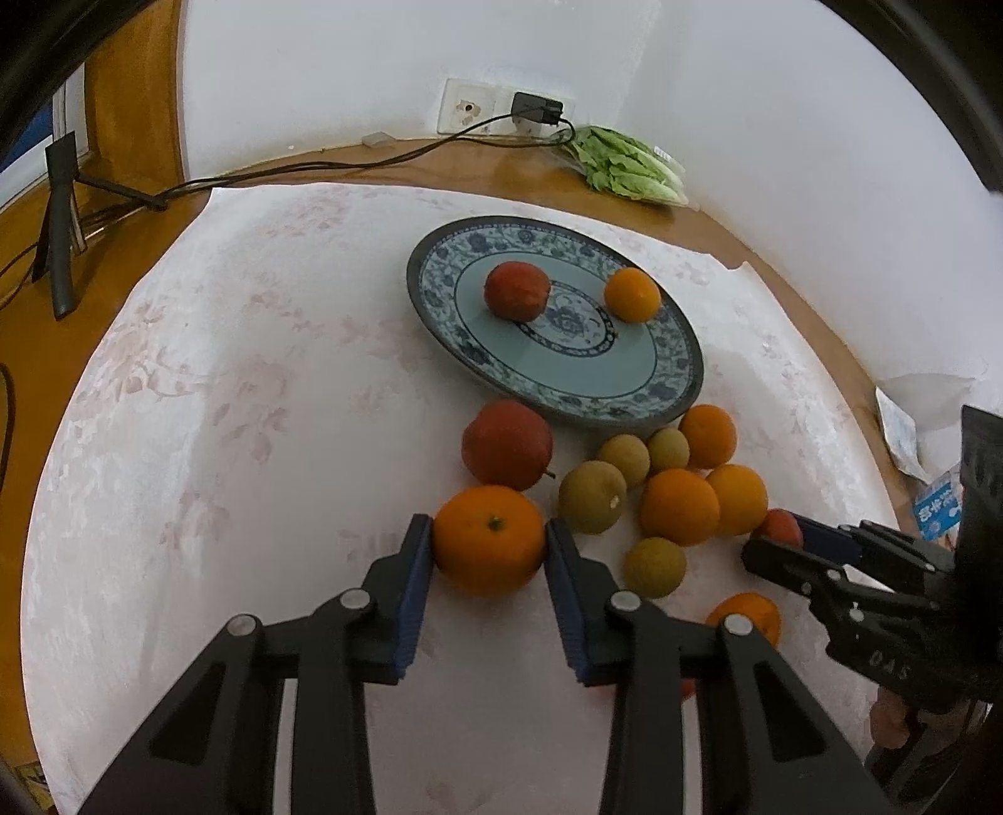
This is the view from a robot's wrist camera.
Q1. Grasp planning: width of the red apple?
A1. Roughly 3.2 centimetres.

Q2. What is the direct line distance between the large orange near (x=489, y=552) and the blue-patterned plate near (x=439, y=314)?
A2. About 11.8 centimetres apart.

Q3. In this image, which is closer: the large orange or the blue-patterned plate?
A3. That would be the large orange.

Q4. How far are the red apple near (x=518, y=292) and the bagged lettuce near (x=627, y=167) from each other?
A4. About 39.8 centimetres apart.

